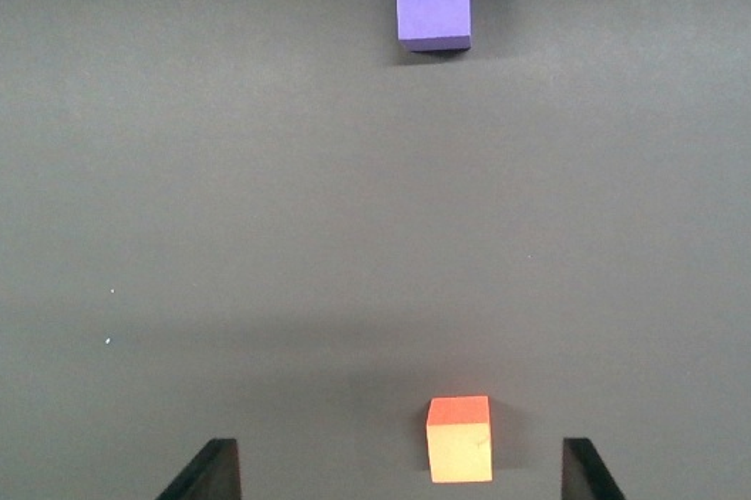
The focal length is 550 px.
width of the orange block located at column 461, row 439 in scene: 6 cm
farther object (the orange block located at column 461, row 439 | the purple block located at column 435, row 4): the orange block
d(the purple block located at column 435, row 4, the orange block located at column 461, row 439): 40 cm
